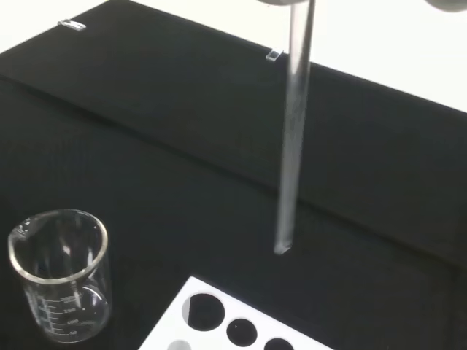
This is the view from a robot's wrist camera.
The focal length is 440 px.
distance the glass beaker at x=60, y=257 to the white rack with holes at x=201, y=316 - 14 cm.
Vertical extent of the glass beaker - 10 cm.
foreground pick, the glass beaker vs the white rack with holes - The white rack with holes.
